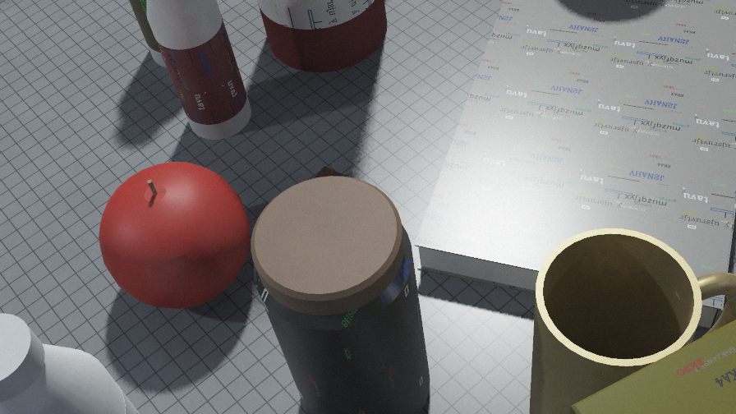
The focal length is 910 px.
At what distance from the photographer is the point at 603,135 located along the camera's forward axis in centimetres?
54.1

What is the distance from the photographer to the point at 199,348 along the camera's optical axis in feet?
1.69

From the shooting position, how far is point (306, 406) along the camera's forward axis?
45.9cm

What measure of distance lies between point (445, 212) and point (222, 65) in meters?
0.17

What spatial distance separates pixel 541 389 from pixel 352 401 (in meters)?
0.09

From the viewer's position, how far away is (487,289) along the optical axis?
1.691ft

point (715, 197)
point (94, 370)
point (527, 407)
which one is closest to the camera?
point (94, 370)

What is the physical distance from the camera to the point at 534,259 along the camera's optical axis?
1.621 ft

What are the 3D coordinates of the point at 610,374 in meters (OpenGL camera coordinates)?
(0.096, -0.066, -0.361)

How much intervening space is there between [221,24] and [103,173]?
13.4 cm

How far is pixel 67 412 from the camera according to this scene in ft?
1.15

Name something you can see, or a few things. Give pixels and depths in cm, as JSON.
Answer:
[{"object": "jar", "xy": [342, 297], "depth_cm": 35.7}, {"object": "mug", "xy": [613, 313], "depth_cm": 44.2}]

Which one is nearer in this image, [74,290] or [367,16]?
[74,290]

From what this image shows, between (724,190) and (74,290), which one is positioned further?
(74,290)

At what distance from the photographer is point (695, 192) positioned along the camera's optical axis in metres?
0.51

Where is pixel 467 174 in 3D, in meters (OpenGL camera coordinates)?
(0.059, 0.019, -0.535)

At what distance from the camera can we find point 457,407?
47.4cm

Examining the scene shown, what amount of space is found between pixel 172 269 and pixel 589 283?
214mm
